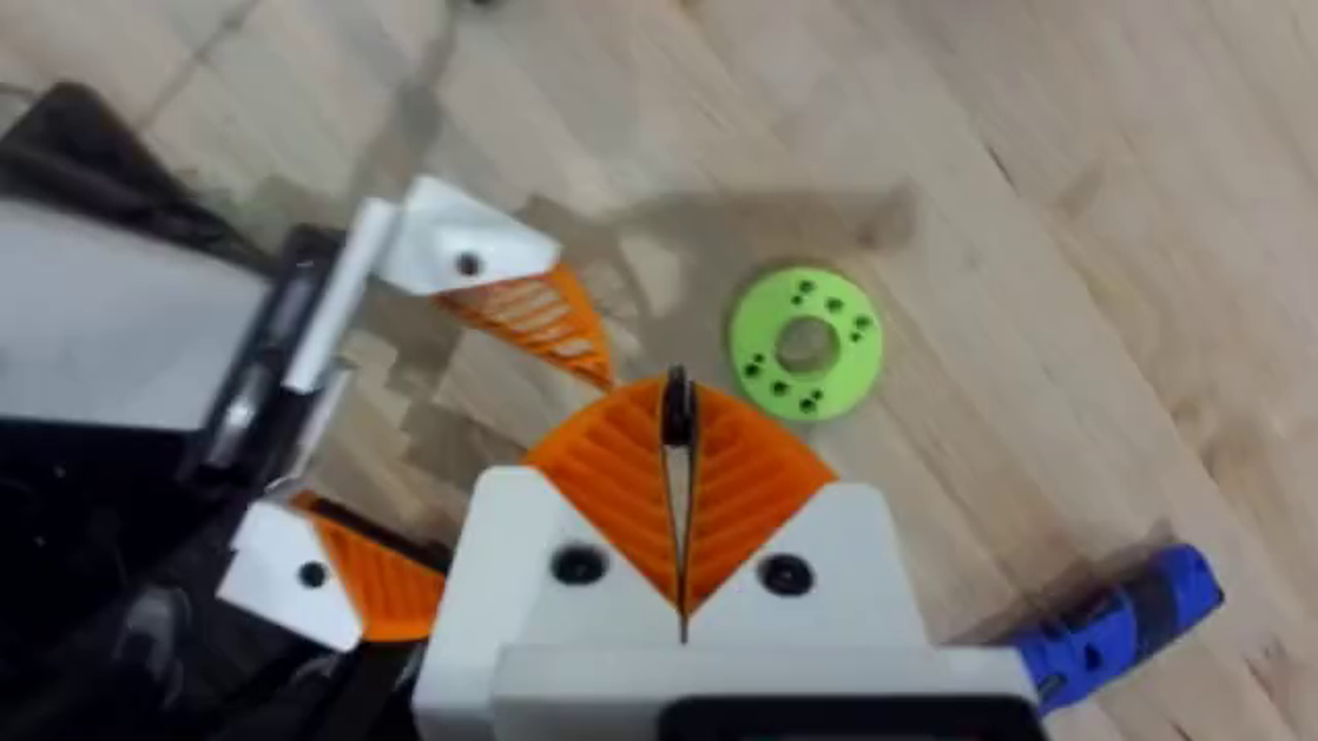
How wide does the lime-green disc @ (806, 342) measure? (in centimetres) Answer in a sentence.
The lime-green disc @ (806, 342) has a width of 8.9 centimetres.
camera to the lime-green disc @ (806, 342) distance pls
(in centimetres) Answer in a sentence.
From the lens, the lime-green disc @ (806, 342) is about 45.2 centimetres away.
